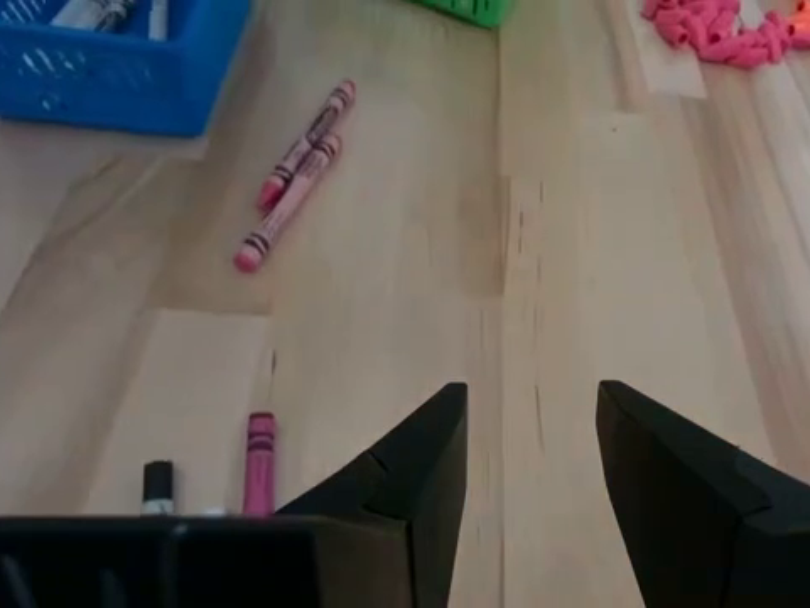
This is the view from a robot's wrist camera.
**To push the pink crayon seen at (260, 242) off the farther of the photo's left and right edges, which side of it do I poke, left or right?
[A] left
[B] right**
[A]

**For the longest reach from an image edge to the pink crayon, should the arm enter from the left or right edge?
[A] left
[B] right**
[B]

